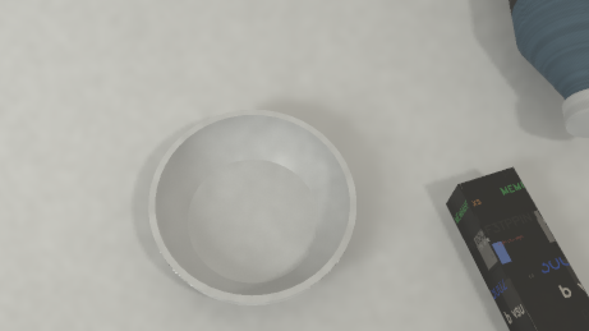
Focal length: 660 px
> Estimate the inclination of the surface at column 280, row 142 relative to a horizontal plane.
About 56 degrees
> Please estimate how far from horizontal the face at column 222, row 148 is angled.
About 52 degrees
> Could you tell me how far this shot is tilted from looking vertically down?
About 26 degrees
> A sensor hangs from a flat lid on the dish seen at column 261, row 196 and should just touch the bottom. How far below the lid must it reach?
About 1.0 inches
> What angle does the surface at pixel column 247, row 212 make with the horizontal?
About 0 degrees
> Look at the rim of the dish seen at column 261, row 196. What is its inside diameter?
About 3.8 inches
